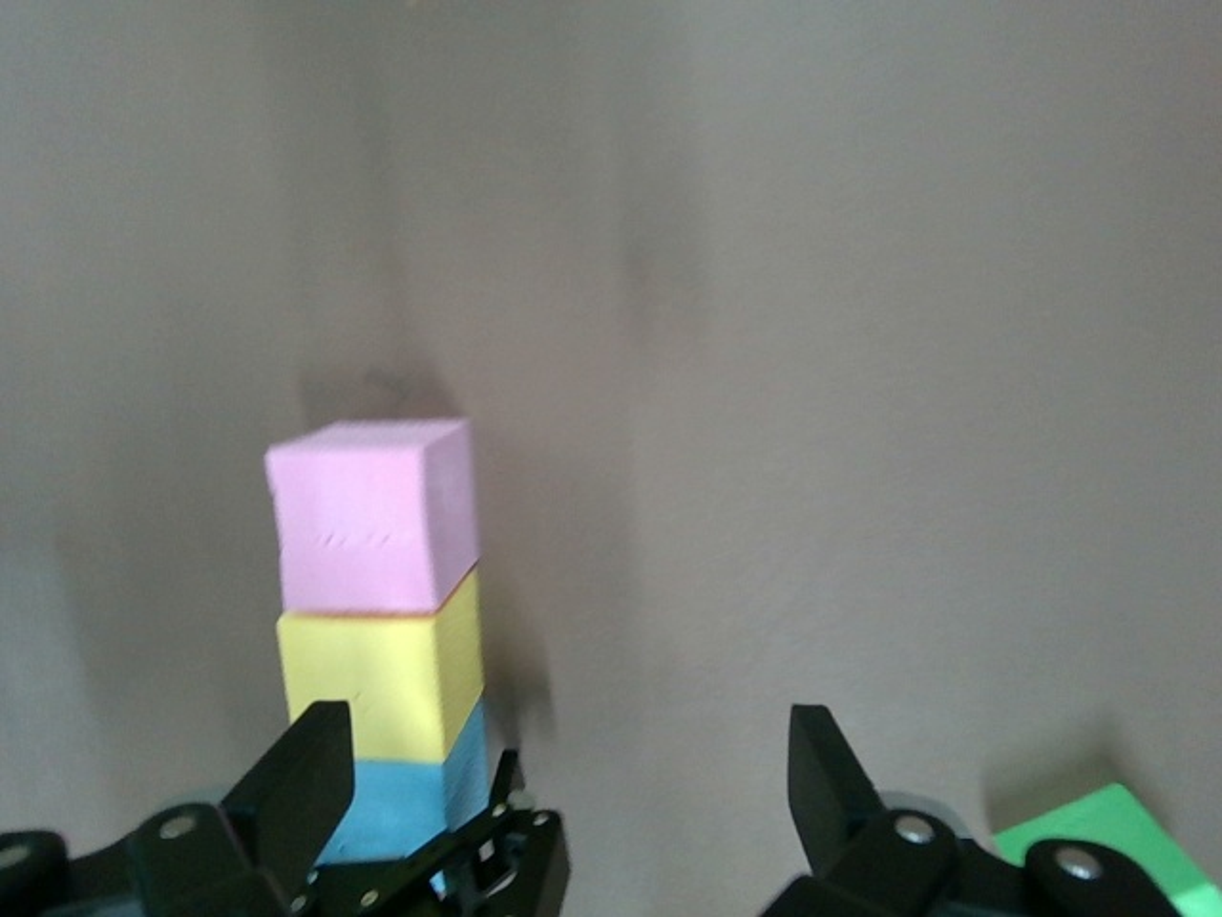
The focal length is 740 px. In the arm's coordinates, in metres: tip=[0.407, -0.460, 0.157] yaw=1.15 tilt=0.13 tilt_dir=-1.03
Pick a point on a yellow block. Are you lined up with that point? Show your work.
Yellow block: at (405, 669)
Where the gripper would land: (621, 535)
Offset right in the picture ≈ -0.079 m
Offset up in the picture ≈ -0.036 m
Picture right, in the arm's axes = (cos(yaw), sin(yaw)) = (cos(1.15), sin(1.15)) = (0.408, 0.913)
Picture up, in the arm's axes = (-sin(yaw), cos(yaw)) = (-0.913, 0.408)
Move = offset right × picture right + offset up × picture up = -0.079 × (0.408, 0.913) + (-0.036) × (-0.913, 0.408) = (0.001, -0.087) m
New position = tip + move = (0.407, -0.460) + (0.001, -0.087) = (0.408, -0.547) m
Distance to move = √(0.001² + (-0.087)²) = 0.087 m
Lined up (within 0.02 m)? 0.087 ≥ 0.02, so no
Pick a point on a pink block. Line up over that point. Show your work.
Pink block: at (371, 495)
Where the gripper would land: (621, 535)
Offset right in the picture ≈ -0.086 m
Offset up in the picture ≈ 0.031 m
Picture right, in the arm's axes = (cos(yaw), sin(yaw)) = (cos(1.15), sin(1.15)) = (0.408, 0.913)
Picture up, in the arm's axes = (-sin(yaw), cos(yaw)) = (-0.913, 0.408)
Move = offset right × picture right + offset up × picture up = -0.086 × (0.408, 0.913) + 0.031 × (-0.913, 0.408) = (-0.063, -0.066) m
New position = tip + move = (0.407, -0.460) + (-0.063, -0.066) = (0.344, -0.526) m
Distance to move = √((-0.063)² + (-0.066)²) = 0.091 m
Lined up before moving (within 0.02 m)? 0.091 ≥ 0.02, so no
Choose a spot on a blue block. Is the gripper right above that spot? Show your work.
Blue block: at (405, 803)
Where the gripper would land: (621, 535)
Offset right in the picture ≈ -0.084 m
Offset up in the picture ≈ -0.094 m
Picture right, in the arm's axes = (cos(yaw), sin(yaw)) = (cos(1.15), sin(1.15)) = (0.408, 0.913)
Picture up, in the arm's axes = (-sin(yaw), cos(yaw)) = (-0.913, 0.408)
Move = offset right × picture right + offset up × picture up = -0.084 × (0.408, 0.913) + (-0.094) × (-0.913, 0.408) = (0.052, -0.115) m
New position = tip + move = (0.407, -0.460) + (0.052, -0.115) = (0.459, -0.575) m
Distance to move = √(0.052² + (-0.115)²) = 0.126 m
Lined up (within 0.02 m)? 0.126 ≥ 0.02, so no
